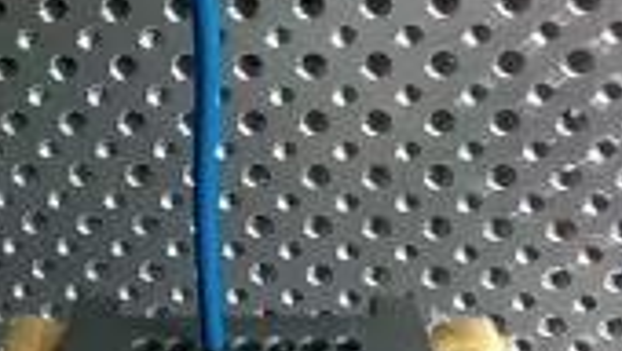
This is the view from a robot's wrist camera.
depth reading for the spot at pixel (x=587, y=268):
37.9 cm.
the spot at pixel (x=484, y=257) observed depth:
37.9 cm.
the spot at pixel (x=232, y=188) distance to camera:
37.1 cm.
the spot at pixel (x=484, y=257) to the spot at pixel (x=557, y=126) dist:
5.4 cm.
the spot at pixel (x=338, y=42) distance from viewpoint:
34.3 cm.
